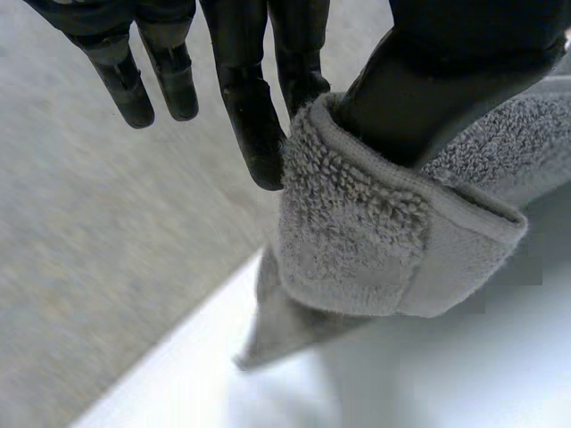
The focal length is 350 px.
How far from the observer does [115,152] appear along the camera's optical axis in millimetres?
569

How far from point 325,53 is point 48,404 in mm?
832

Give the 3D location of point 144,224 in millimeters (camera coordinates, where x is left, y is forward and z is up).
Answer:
(235, 582, -12)

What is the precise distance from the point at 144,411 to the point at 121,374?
0.539ft

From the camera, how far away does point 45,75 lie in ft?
1.74

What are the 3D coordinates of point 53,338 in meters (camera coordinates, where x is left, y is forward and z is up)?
(0.341, 0.507, -0.178)

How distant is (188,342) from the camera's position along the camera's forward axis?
505 millimetres

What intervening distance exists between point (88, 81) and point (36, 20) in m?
0.11

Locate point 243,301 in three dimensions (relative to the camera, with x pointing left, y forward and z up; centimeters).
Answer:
(6.3, 51.1, -12.4)

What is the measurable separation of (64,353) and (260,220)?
381 mm

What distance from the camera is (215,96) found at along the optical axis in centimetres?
66.1

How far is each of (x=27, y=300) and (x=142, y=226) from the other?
0.19 metres

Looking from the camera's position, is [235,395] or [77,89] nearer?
[235,395]

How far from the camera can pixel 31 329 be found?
1.626 feet

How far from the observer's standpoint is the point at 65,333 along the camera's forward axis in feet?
1.69

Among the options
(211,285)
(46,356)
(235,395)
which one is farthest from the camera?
(211,285)

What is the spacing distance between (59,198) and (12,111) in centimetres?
14.0

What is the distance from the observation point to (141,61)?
23.69 inches

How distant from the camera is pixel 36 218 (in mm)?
509

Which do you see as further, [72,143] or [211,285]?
[211,285]

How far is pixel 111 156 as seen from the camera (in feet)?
1.86

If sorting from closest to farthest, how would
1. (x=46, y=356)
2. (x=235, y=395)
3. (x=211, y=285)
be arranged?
(x=235, y=395)
(x=46, y=356)
(x=211, y=285)

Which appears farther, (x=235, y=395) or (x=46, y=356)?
(x=46, y=356)
